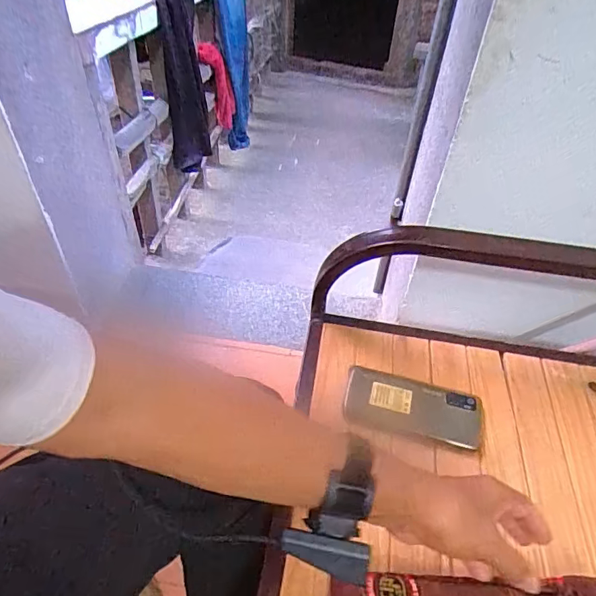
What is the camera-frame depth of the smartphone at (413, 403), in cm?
57.0
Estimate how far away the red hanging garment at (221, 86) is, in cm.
152.9
